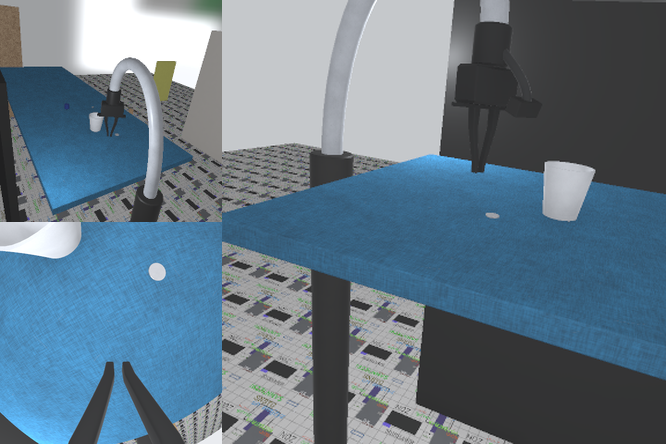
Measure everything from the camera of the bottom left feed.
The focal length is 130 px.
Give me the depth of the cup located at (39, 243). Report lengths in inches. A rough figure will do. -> 2 in.
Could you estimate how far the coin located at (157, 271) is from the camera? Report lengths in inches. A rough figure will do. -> 5 in.
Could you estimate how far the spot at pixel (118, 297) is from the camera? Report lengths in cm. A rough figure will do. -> 14 cm.
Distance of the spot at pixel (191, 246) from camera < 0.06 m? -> No.
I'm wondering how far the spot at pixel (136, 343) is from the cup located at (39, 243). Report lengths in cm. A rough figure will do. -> 14 cm.
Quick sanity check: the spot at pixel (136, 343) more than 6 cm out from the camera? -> Yes.
